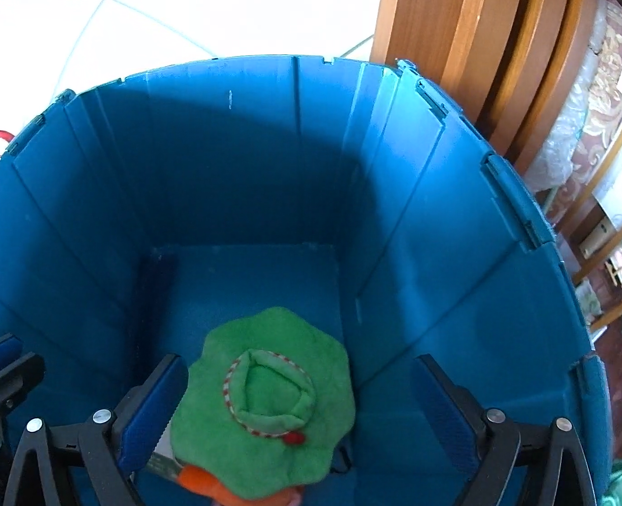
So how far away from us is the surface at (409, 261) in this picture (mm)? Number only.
215
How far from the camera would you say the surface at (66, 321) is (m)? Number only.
0.204
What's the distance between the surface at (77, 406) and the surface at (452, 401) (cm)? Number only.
34.5
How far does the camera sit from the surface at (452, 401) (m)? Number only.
0.071
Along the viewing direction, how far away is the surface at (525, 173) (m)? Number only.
0.567
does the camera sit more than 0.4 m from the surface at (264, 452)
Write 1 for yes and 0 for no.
0
